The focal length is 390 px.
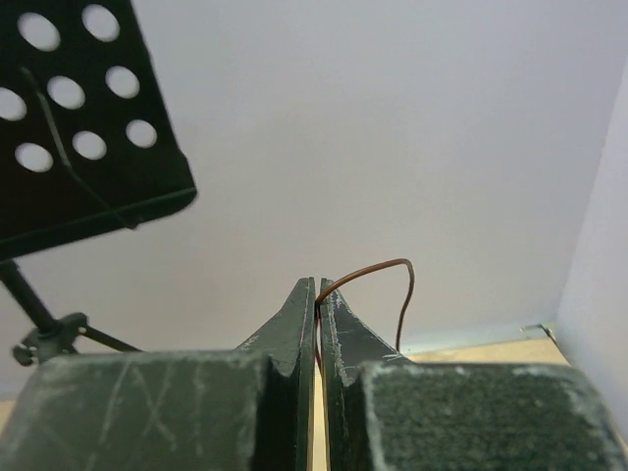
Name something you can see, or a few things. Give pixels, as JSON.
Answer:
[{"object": "thin reddish-brown cable", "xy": [378, 268]}]

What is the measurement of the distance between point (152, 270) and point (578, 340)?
737mm

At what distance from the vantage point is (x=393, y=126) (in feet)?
1.74

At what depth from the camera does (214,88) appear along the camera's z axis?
0.49m

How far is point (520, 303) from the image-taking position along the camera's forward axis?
2.307 feet

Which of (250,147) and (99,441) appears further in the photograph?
(250,147)

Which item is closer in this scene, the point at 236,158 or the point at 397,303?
the point at 236,158

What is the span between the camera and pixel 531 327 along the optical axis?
2.380ft

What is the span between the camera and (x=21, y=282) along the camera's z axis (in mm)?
391

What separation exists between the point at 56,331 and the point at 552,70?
68.4cm

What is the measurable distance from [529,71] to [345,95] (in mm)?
241

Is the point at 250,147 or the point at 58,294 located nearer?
the point at 250,147

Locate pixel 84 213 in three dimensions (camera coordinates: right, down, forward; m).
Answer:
(-0.212, -0.025, 0.342)

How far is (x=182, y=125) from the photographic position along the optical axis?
1.688 feet

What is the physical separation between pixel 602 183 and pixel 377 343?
2.085 feet

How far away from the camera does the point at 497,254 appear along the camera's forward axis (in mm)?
646

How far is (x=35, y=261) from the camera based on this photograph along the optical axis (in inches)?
24.37

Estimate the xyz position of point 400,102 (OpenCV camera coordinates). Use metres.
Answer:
(0.105, -0.185, 0.513)
